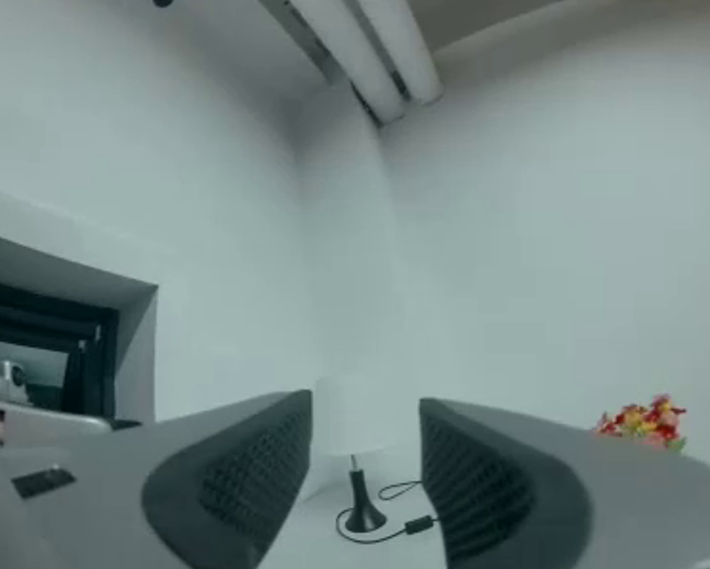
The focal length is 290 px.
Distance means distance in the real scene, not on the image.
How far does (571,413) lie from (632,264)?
550 millimetres

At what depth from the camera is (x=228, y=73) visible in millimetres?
1080

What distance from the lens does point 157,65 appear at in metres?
0.735

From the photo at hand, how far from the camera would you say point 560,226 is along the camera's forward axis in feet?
2.962

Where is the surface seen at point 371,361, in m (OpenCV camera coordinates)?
(0.055, 0.267, 0.976)

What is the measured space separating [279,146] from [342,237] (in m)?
0.600

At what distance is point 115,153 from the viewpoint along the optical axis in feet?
1.921

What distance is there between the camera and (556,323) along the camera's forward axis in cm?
86.7

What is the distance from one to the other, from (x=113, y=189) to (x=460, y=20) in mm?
1831

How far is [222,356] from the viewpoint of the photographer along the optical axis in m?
0.730

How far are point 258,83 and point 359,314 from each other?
4.336 ft

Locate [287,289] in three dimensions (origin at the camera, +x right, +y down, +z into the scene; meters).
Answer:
(-0.250, 0.019, 1.047)

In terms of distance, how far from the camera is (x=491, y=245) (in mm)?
1031

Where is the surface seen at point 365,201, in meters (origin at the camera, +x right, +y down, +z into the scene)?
(0.042, -0.336, 1.127)

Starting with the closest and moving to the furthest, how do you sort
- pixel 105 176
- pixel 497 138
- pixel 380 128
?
1. pixel 105 176
2. pixel 497 138
3. pixel 380 128

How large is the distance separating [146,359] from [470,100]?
1.613 meters

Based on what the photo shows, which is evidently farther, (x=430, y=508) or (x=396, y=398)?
(x=396, y=398)

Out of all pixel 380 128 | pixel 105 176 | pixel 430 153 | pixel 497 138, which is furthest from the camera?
pixel 380 128

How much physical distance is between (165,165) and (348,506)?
1095mm

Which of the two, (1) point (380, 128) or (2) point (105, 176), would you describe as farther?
(1) point (380, 128)

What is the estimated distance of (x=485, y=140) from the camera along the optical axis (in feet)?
3.622

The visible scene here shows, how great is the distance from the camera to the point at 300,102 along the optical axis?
1.479m

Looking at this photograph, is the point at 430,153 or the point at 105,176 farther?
the point at 430,153
